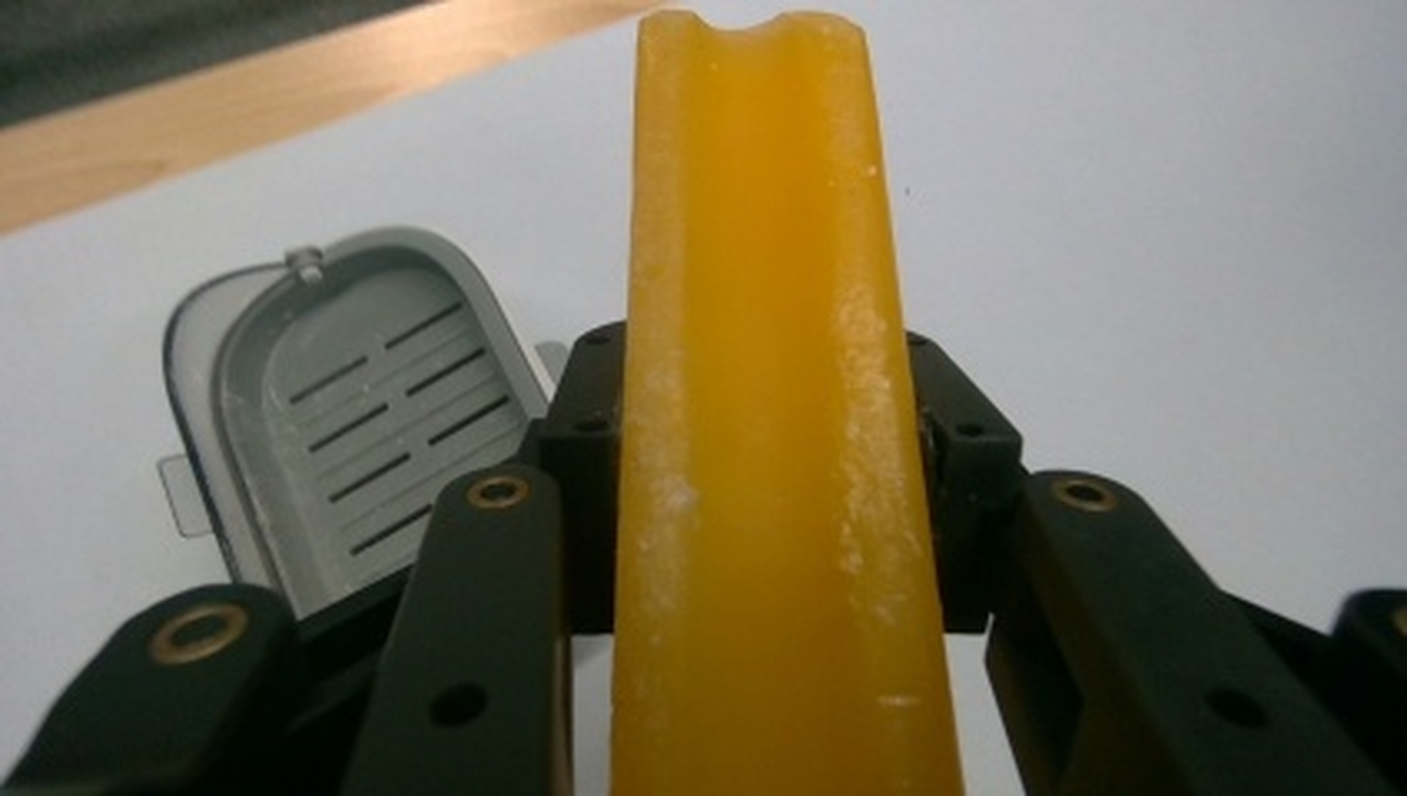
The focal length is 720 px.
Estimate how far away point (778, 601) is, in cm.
7.0
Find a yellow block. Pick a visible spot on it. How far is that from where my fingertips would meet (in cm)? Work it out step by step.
Where the fingertips would meet: at (735, 367), depth ≈ 10.8 cm
Yellow block: at (784, 701), depth ≈ 6.7 cm
Ahead = object depth − fingertip depth = 6.7 − 10.8 = -4.1 cm
Right of the fingertips ≈ 0.3 cm
Down from the fingertips ≈ 3.3 cm
Distance = √(ahead² + right² + down²) = √((-4.1)² + 0.3² + 3.3²) = 5.3 cm
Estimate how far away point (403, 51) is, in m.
0.301
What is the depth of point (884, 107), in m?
0.313
